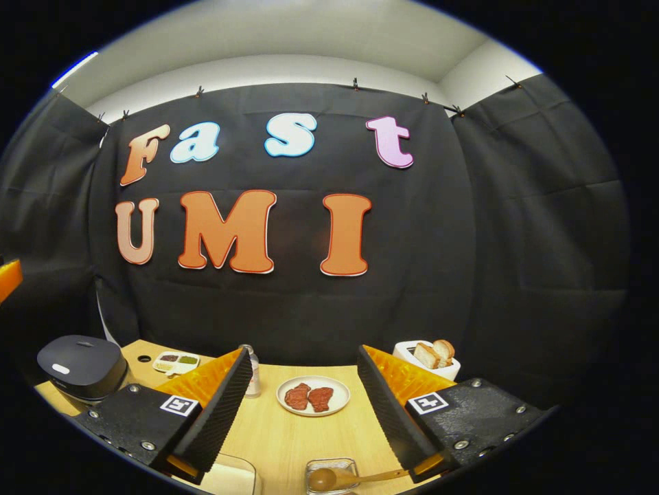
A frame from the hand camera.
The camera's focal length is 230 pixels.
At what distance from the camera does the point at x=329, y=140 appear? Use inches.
Maybe 29.3 in.
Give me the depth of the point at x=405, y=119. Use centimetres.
Estimated at 78.3 cm.
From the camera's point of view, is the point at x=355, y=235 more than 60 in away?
no
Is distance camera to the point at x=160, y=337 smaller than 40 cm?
no
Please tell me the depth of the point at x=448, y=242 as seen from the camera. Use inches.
It's roughly 30.6 in from the lens.
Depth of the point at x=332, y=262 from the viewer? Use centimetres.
The camera is 73.7 cm from the point at x=332, y=262.
